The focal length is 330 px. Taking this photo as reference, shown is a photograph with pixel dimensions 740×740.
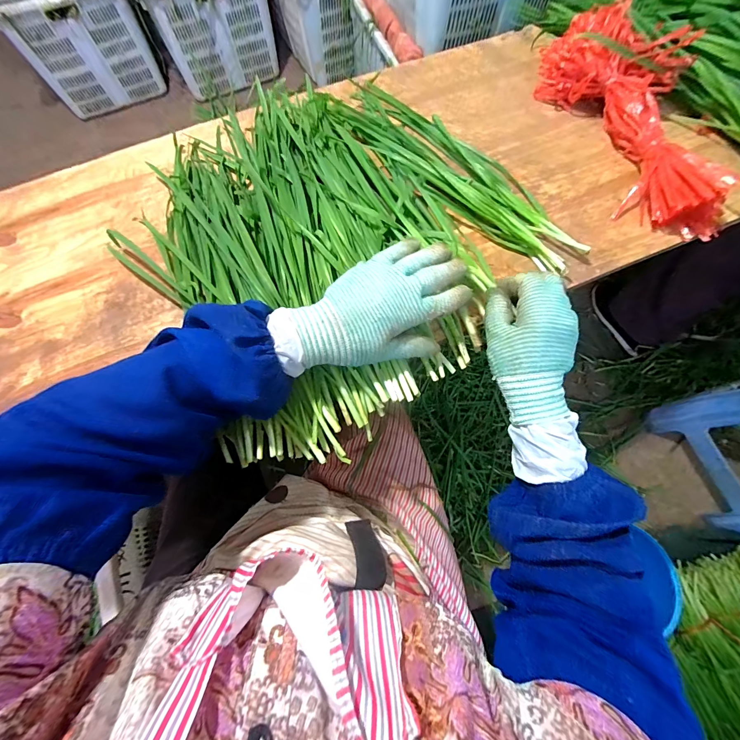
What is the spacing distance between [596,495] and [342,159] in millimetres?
456

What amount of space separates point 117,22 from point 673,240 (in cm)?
183.4

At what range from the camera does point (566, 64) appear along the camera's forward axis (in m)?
0.437

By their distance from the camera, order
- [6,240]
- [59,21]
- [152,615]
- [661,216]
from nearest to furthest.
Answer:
[152,615] → [661,216] → [6,240] → [59,21]

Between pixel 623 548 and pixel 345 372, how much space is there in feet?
0.900

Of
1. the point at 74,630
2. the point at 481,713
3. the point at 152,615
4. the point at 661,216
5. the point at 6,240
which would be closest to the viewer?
the point at 74,630

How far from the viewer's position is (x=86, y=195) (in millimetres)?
444

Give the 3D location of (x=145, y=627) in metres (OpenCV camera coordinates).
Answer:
(-0.155, 0.179, 0.227)

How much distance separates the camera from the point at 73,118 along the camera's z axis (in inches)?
53.81

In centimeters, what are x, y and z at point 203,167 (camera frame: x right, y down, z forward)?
(-22.2, -27.1, 43.7)

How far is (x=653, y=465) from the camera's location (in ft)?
2.871

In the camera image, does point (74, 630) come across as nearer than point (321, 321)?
Yes

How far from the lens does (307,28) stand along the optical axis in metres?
1.192

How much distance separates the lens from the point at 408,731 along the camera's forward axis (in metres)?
0.179

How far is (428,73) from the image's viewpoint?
0.502 m

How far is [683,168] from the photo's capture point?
0.374 meters

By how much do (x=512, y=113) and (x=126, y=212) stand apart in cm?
55.5

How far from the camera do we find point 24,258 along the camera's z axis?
0.417m

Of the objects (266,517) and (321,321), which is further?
(266,517)

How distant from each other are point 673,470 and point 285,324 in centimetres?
108.9

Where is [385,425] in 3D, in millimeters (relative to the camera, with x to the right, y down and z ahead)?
(24, 88, 517)

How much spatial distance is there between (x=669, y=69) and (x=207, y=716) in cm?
78.9
